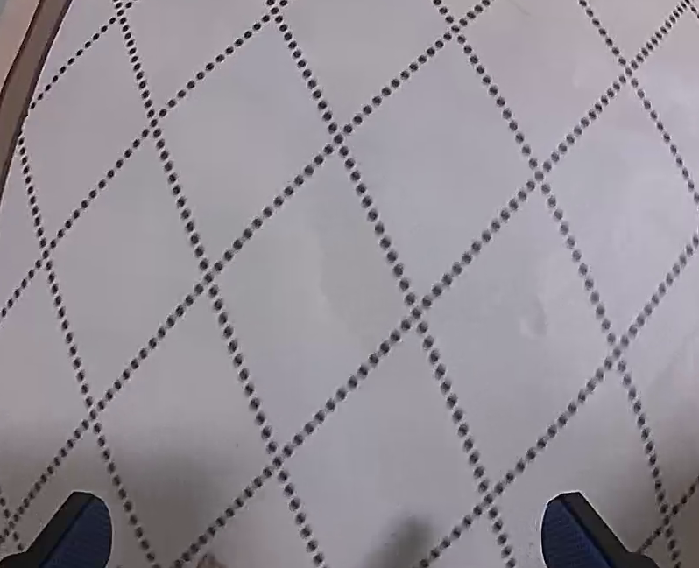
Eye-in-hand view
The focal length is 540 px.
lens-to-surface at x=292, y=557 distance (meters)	0.156
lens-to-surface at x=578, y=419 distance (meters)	0.157
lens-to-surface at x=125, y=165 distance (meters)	0.181
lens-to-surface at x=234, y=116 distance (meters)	0.180
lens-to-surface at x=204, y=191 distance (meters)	0.177
